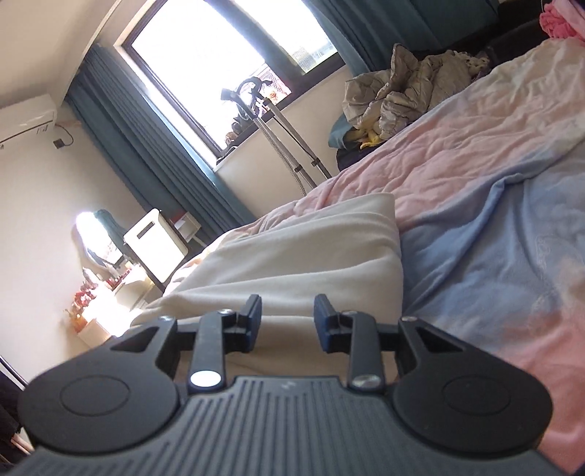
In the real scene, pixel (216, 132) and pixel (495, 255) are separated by 211.5 cm, point to point.
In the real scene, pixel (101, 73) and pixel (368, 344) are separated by 248.8 cm, point to point.
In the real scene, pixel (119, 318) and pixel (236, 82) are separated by 171.3 cm, point to point.
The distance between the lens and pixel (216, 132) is 198.8 cm.
